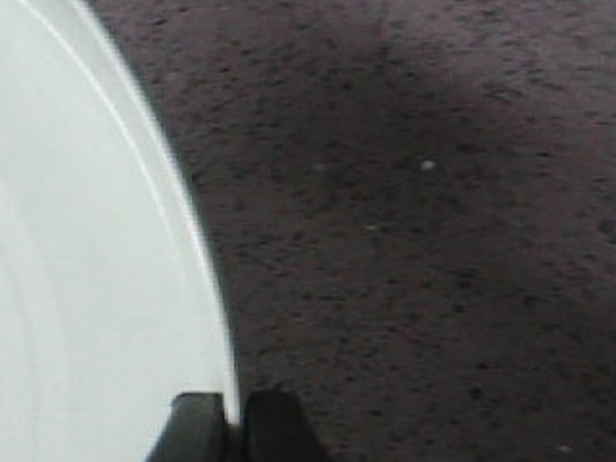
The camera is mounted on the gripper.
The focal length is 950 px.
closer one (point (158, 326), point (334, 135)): Point (158, 326).
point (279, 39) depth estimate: 289 mm.
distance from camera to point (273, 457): 98 mm.
